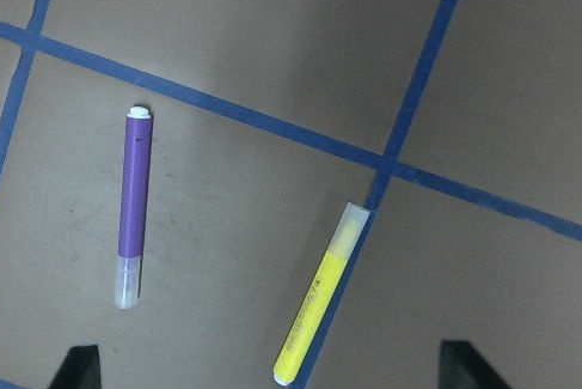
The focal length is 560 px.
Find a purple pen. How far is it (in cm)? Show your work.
Location: (139, 117)
Endpoints: (126, 308), (140, 106)
Span in the image = √((140 − 126)² + (308 − 106)²) = 202 px
Real span ≈ 13.9 cm
Depth = focal length × real span ÷ span in the image = 560 × 13.9 ÷ 202 = 38.5 cm
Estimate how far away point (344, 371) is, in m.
0.393
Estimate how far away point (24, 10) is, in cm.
33.7
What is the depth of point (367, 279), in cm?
37.6
